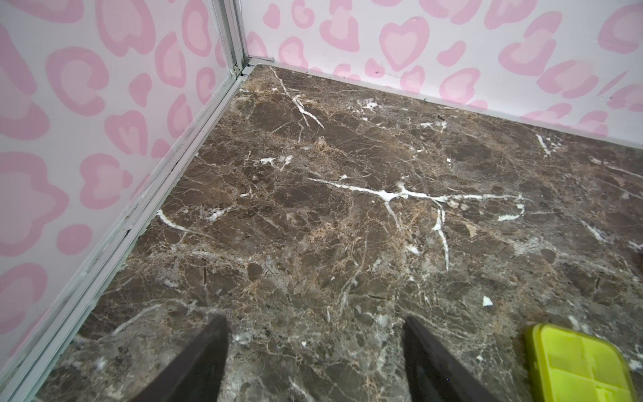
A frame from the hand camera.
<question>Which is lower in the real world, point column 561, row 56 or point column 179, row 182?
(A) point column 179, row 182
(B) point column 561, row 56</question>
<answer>A</answer>
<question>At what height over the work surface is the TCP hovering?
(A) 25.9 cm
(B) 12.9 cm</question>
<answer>B</answer>
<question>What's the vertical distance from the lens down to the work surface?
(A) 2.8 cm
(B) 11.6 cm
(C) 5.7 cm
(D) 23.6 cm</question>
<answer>D</answer>
